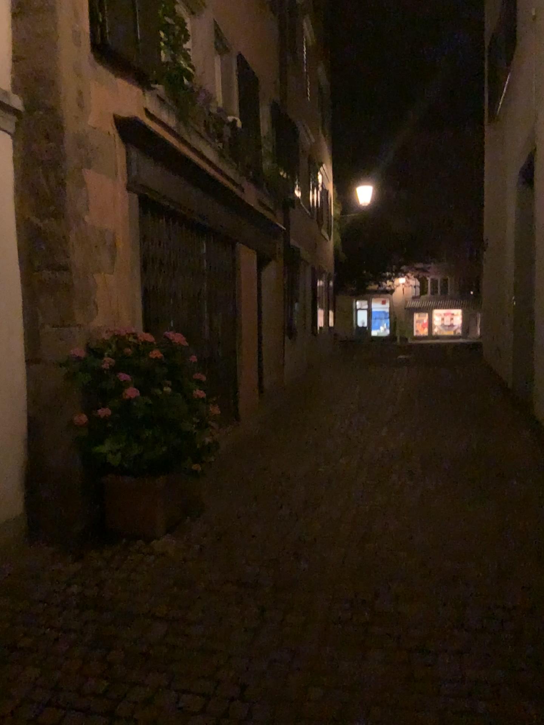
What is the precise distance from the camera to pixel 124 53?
13.7 ft

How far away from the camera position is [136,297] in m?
4.42

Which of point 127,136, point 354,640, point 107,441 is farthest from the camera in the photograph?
point 127,136

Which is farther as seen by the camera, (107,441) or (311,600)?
(107,441)

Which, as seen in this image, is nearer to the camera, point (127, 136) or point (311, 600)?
point (311, 600)

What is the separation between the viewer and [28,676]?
243 cm

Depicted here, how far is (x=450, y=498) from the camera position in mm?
4320

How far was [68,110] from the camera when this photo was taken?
3.68 m

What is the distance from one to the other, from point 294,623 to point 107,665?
847 mm

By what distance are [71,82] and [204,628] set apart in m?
3.22

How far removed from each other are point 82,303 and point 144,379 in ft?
2.02

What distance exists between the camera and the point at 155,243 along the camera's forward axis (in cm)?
479

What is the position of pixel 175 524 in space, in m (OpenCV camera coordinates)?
(-0.62, 1.11, 3.97)

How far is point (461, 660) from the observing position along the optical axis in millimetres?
2469

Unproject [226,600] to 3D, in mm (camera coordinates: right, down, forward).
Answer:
(-221, 1232, 3031)

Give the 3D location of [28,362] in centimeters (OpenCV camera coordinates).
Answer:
(-149, 5, 371)

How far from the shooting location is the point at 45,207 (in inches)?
143

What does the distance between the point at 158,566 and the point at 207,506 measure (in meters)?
0.94

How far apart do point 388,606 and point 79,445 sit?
198cm

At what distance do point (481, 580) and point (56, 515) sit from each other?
2.49 m

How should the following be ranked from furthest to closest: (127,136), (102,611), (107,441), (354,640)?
(127,136) → (107,441) → (102,611) → (354,640)

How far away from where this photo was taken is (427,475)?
16.0ft

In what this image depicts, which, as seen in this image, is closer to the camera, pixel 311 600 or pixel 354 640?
pixel 354 640
